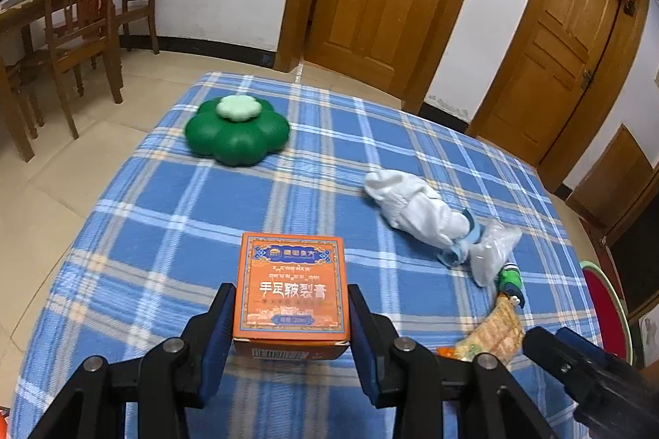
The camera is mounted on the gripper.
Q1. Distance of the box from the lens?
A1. 107 millimeters

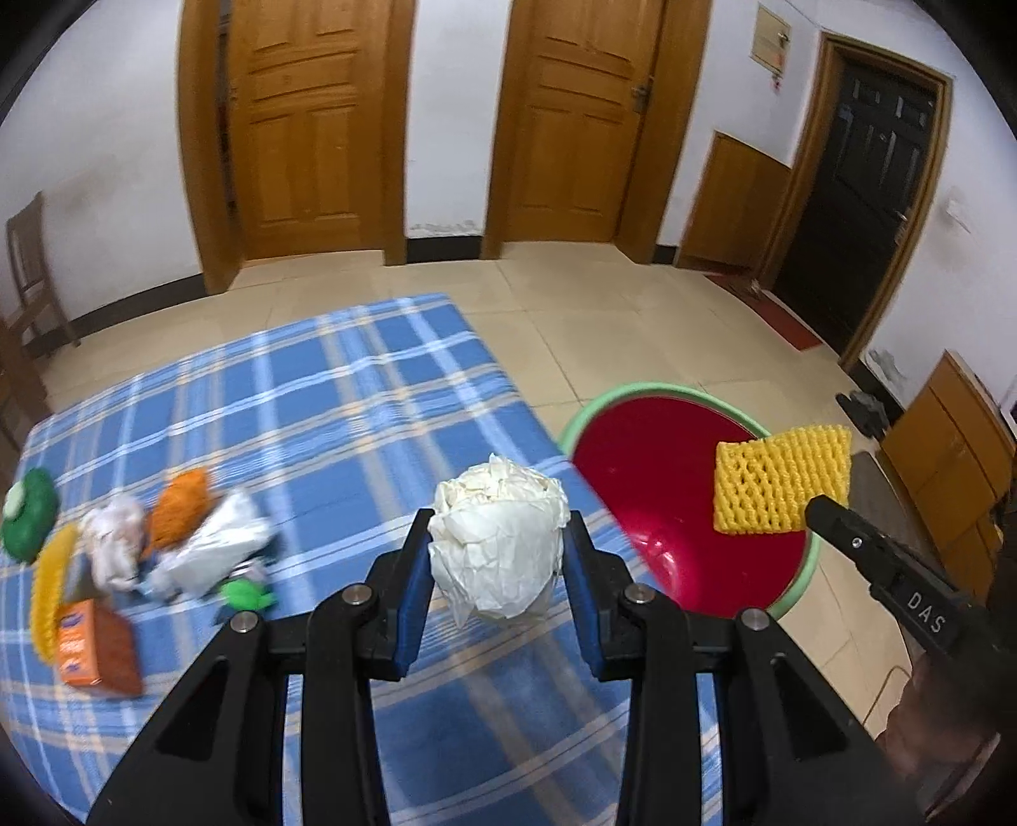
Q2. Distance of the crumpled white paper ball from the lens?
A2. 93 millimeters

